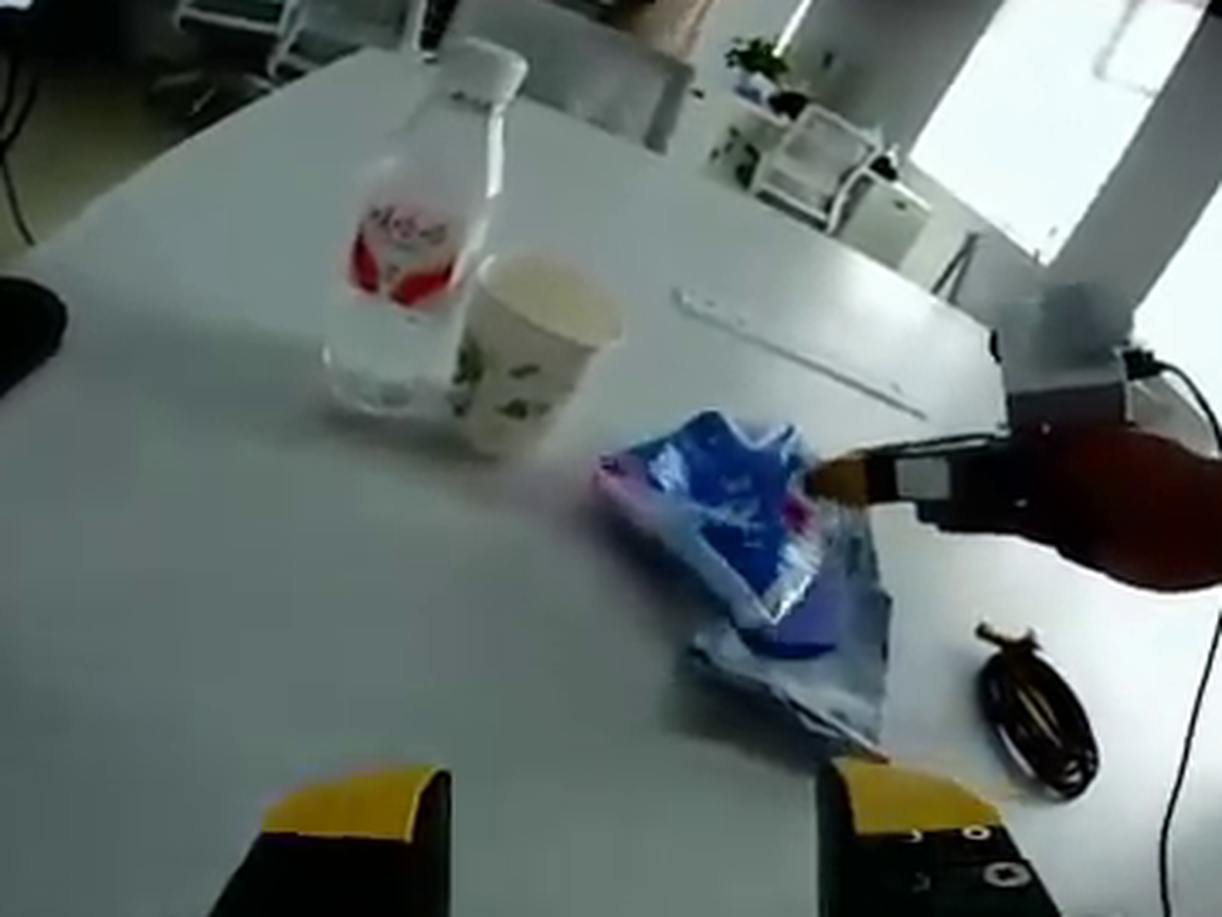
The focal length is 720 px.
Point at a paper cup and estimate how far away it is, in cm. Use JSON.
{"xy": [541, 320], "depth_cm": 32.1}
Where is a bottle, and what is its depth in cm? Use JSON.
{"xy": [429, 195], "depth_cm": 26.1}
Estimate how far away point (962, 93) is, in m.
3.845
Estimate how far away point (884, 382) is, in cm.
70.9
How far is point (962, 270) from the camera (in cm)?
153.1
